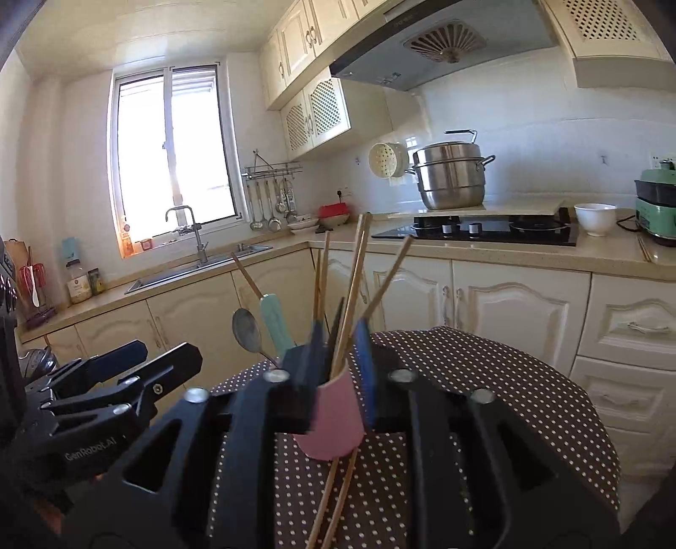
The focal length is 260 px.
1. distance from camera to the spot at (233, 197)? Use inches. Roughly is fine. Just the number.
68
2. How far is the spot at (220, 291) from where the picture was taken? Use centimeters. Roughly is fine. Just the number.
109
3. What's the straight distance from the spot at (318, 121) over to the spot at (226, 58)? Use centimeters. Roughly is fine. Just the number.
105
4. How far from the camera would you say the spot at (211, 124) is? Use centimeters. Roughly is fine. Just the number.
157
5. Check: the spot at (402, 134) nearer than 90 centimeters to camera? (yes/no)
No
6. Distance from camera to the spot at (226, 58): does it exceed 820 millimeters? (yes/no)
Yes
